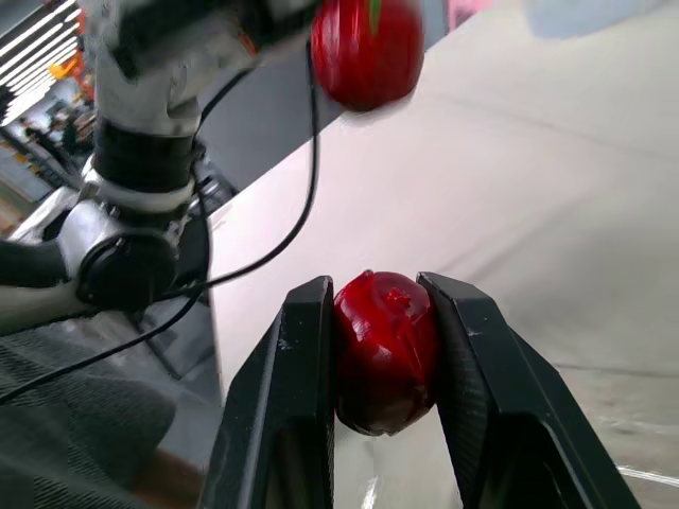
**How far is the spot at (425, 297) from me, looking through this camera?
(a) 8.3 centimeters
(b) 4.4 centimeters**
a

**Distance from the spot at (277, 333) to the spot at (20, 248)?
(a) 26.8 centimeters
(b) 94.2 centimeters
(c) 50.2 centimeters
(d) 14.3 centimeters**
a

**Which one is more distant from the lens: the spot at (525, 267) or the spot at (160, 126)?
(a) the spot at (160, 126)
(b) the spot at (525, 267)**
b

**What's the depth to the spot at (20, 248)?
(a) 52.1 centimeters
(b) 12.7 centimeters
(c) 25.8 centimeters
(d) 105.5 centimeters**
c

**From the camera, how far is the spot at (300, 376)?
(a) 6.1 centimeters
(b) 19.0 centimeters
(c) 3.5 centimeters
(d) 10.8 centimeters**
a

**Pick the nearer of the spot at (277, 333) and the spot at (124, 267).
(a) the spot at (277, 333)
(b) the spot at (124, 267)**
a

